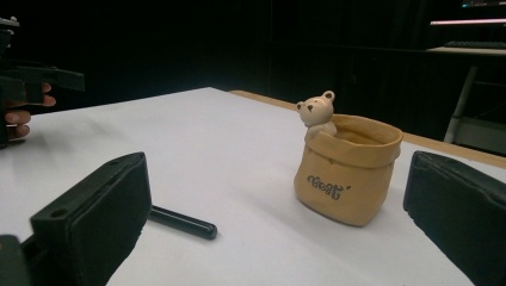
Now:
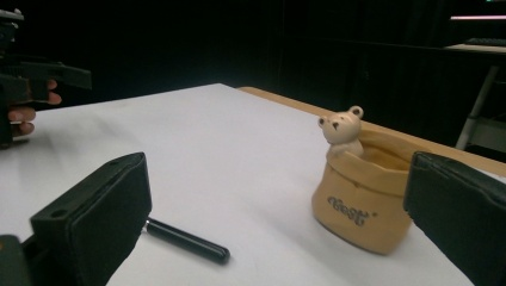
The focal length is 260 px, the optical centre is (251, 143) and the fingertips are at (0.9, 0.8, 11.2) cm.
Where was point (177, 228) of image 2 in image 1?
[167, 209]
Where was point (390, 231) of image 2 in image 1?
[364, 203]
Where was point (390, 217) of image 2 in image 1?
[363, 189]
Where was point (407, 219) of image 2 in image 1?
[381, 193]
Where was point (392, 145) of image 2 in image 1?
[364, 128]
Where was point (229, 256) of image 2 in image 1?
[217, 232]
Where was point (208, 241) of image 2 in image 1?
[196, 219]
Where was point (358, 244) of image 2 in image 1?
[336, 219]
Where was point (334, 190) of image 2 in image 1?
[312, 168]
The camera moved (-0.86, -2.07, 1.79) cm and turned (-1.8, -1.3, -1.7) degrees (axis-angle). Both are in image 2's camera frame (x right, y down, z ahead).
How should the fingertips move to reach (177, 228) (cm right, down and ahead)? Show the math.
Same point in image 1: (167, 209)
Lens distortion: small
Corrected for the turn = (167, 209) rotated by (1.8, 1.3, 1.7) degrees = (172, 198)
Parallax in y = 198 − 228 = -30 px
Pixels from centre = 198 − 143 = 55 px
Depth = (focal length × move down − pixels from centre × move ahead) ÷ parallax = (260 × (-2.07) − 55 × 1.79) ÷ (-30) = (-538.2 − 98.45) ÷ (-30) = -636.65 ÷ (-30) = 21.2 cm
Right of the camera = (x − centre x) × depth ÷ focal length = (177 − 251) × 21.2 ÷ 260 = -6.0 cm
Down from the camera = (y − centre y) × depth ÷ focal length = (228 − 143) × 21.2 ÷ 260 = 6.9 cm
Offset = (right, down, depth) − fingertips = (-6.0, 6.9, 21.2) − (0.9, 0.8, 11.2) = (-6.9, 6.1, 10.0) cm
Between the fingers? no
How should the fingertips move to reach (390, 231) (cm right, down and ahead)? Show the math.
Same point in image 1: (364, 203)
Lens distortion: small
Corrected for the turn = (364, 203) rotated by (1.8, 1.3, 1.7) degrees = (369, 198)
Parallax in y = 198 − 231 = -33 px
Pixels from centre = 198 − 143 = 55 px
Depth = (focal length × move down − pixels from centre × move ahead) ÷ parallax = (260 × (-2.07) − 55 × 1.79) ÷ (-33) = (-538.2 − 98.45) ÷ (-33) = -636.65 ÷ (-33) = 19.3 cm
Right of the camera = (x − centre x) × depth ÷ focal length = (390 − 251) × 19.3 ÷ 260 = 10.3 cm
Down from the camera = (y − centre y) × depth ÷ focal length = (231 − 143) × 19.3 ÷ 260 = 6.5 cm
Offset = (right, down, depth) − fingertips = (10.3, 6.5, 19.3) − (0.9, 0.8, 11.2) = (9.4, 5.7, 8.1) cm
Between the fingers? no
